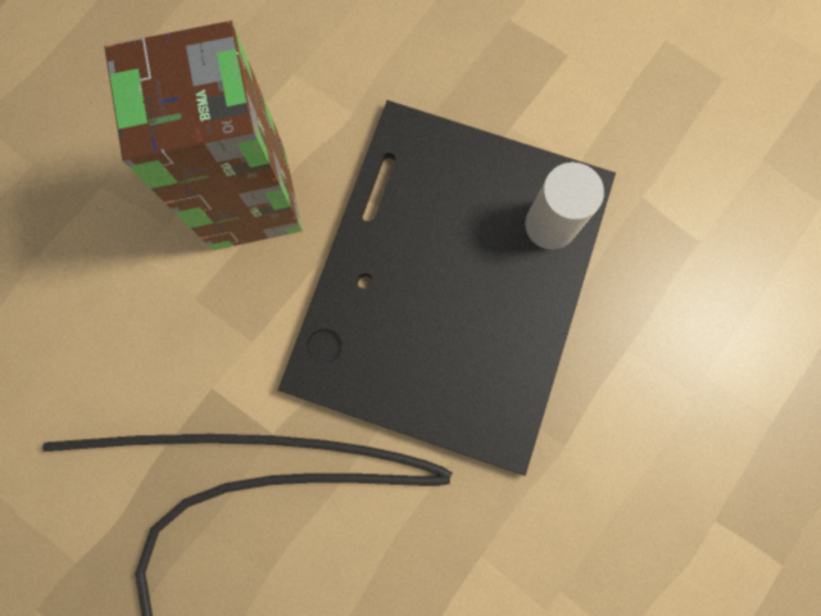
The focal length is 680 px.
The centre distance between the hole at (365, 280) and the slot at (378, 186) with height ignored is 0.06 meters.
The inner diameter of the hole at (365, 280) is 0.01 meters.
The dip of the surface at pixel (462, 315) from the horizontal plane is 0°.
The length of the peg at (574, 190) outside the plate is 0.06 meters.
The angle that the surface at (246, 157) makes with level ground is 90°.
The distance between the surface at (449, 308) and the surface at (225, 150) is 0.16 meters.
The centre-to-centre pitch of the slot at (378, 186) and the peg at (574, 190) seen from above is 0.11 meters.
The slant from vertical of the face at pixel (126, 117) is 90°.
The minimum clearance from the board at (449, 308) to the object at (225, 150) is 0.02 meters.
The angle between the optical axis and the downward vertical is 11°.
